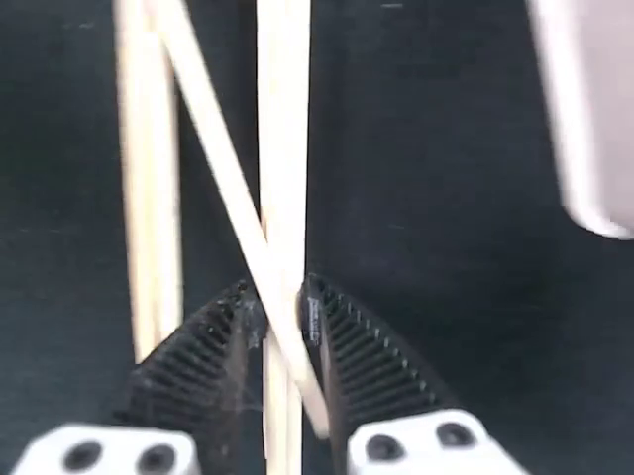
[request] Work out how far the surface at x=82, y=36 is from the camera's viewpoint. In millimeters, please.
[reply] about 127 millimetres
[request] I'd like the distance from the camera to the surface at x=515, y=249. In millimeters, please.
[reply] about 149 millimetres
[request] Camera-to-surface at x=406, y=134 range (millimeters)?
[reply] about 138 millimetres
